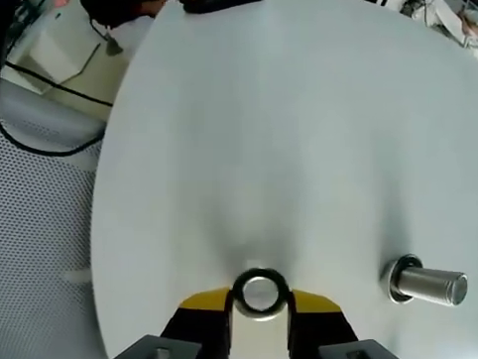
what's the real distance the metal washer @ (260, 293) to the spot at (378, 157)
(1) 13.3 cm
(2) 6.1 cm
(1)

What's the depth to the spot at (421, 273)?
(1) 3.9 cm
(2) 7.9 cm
(2)

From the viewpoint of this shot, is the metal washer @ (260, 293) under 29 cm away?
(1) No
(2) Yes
(2)

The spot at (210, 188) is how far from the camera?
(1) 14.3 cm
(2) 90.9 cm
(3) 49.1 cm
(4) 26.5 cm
(1)

